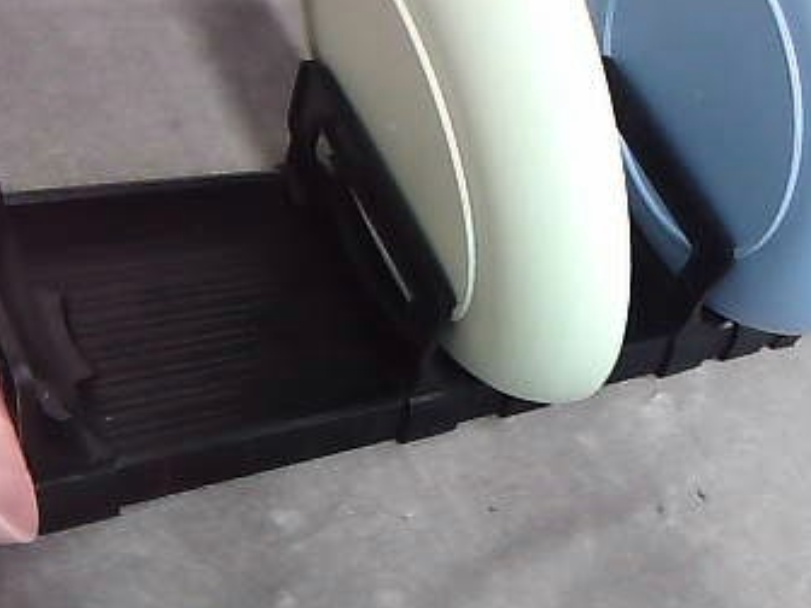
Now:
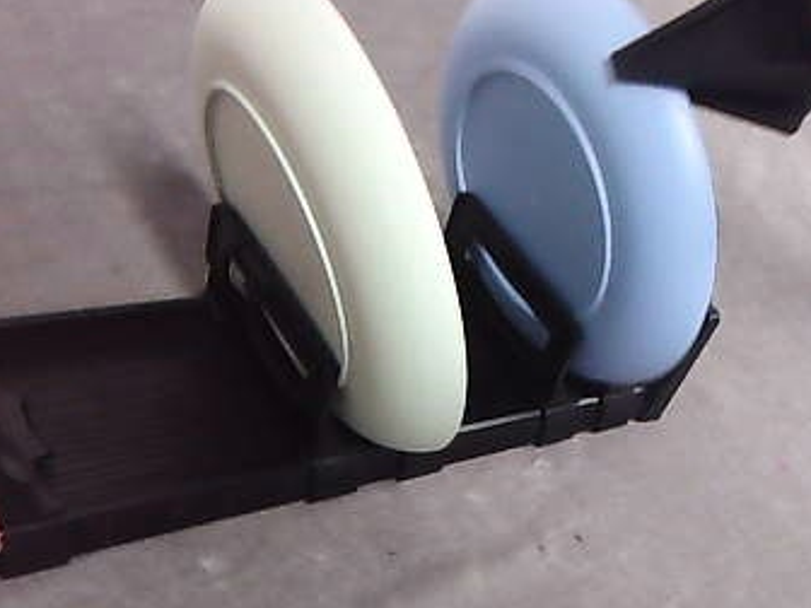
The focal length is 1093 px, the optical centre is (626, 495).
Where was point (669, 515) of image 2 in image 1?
[802, 468]
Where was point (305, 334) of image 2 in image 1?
[410, 243]
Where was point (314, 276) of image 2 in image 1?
[439, 190]
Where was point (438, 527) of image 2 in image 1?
[545, 477]
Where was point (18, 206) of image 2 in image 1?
[57, 32]
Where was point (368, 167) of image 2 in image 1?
[537, 69]
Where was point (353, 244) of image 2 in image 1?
[504, 170]
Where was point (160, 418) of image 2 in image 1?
[227, 327]
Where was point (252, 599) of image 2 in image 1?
[332, 566]
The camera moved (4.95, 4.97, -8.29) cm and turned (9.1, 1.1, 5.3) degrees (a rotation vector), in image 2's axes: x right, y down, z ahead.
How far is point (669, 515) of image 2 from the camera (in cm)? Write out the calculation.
In image 1: (802, 468)
Lens distortion: small
With the camera's turn undone = (802, 468) rotated by (-9.1, -1.1, -5.3) degrees = (787, 627)
Shift in x = 787 - 669 = 118 px
Pixels from centre = 787 - 626 = 161 px
Depth = (focal length · move right - pixels from centre · move ahead) / shift = (1093 · 4.95 - 161 · (-8.29)) / 118 = (5410.35 - (-1334.69)) / 118 = 6745.04 / 118 = 57.2 cm
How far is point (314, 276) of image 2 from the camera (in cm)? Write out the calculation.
In image 1: (439, 190)
Lens distortion: small
With the camera's turn undone = (439, 190) rotated by (-9.1, -1.1, -5.3) degrees = (404, 388)
Shift in y = 388 - 276 = 112 px
Pixels from centre = 388 - 495 = -107 px
Depth = (focal length · move down - pixels from centre · move ahead) / shift = (1093 · 4.97 - (-107) · (-8.29)) / 112 = (5432.21 - 887.03) / 112 = 4545.18 / 112 = 40.6 cm
